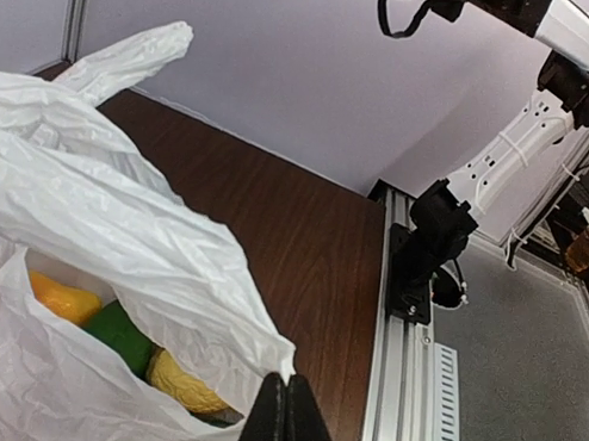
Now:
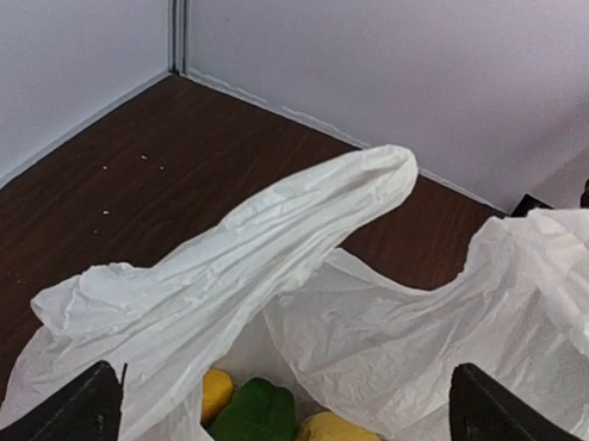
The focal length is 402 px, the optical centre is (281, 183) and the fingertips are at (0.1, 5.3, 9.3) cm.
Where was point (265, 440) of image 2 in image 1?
[123, 342]
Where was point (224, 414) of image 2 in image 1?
[95, 318]
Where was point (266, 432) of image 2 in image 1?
[124, 338]
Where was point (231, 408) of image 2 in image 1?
[102, 314]
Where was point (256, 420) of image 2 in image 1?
[118, 330]
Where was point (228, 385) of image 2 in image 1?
[97, 303]
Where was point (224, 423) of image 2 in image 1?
[94, 323]
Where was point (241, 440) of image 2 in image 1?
[105, 335]
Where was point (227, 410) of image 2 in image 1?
[97, 317]
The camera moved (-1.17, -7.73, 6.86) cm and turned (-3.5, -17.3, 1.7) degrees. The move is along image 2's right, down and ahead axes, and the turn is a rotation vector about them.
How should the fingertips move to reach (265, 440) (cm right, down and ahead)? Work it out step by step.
Same point in image 1: (123, 342)
Lens distortion: too large to triangulate
Estimated depth ≈ 25.2 cm
Right of the camera ≈ -1.2 cm
Down from the camera ≈ 18.7 cm
From the fingertips = (right, down, depth) − fingertips = (-1.2, 18.7, 25.2) − (0.1, 5.3, 9.3) = (-1.3, 13.4, 15.9) cm
If I closed now, would that point be between the fingertips? no
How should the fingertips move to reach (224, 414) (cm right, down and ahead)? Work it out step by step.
Same point in image 1: (95, 318)
Lens distortion: too large to triangulate
Estimated depth ≈ 27.0 cm
Right of the camera ≈ -4.3 cm
Down from the camera ≈ 17.6 cm
From the fingertips = (right, down, depth) − fingertips = (-4.3, 17.6, 27.0) − (0.1, 5.3, 9.3) = (-4.4, 12.3, 17.7) cm
If I closed now, would that point be between the fingertips? no
